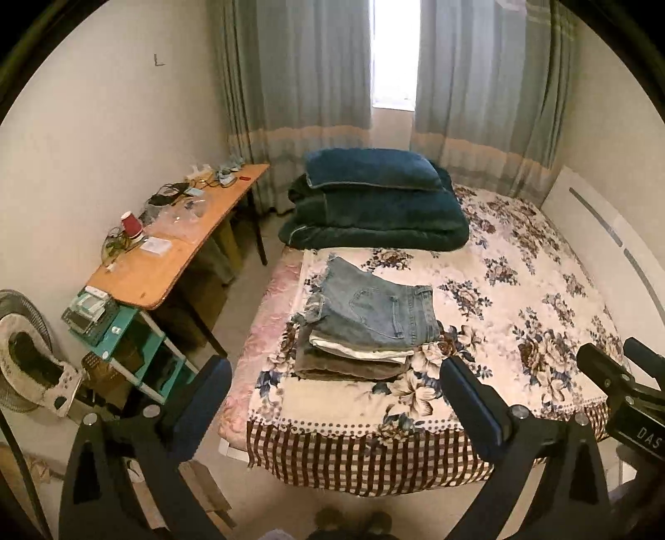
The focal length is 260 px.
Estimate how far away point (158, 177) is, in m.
1.193
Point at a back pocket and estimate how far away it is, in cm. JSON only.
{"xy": [377, 310], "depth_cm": 63.3}
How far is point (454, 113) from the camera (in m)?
1.461
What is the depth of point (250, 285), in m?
1.734
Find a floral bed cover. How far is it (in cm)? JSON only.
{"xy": [518, 304], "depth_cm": 92.5}
